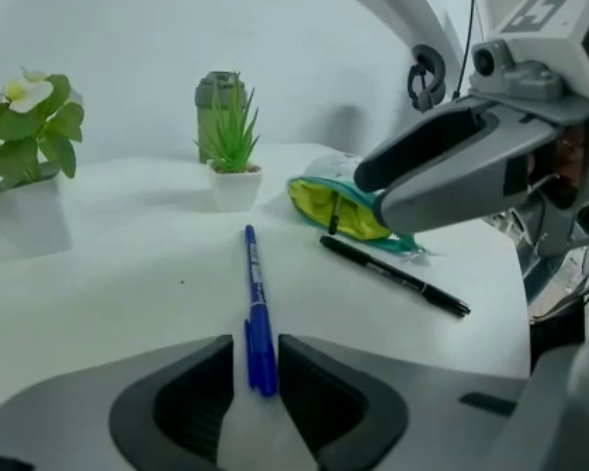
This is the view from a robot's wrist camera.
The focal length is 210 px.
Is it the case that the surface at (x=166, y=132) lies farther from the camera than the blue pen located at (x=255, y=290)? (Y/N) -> Y.
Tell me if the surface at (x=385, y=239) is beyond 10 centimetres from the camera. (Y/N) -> Y.
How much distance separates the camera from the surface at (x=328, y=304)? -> 15 centimetres.
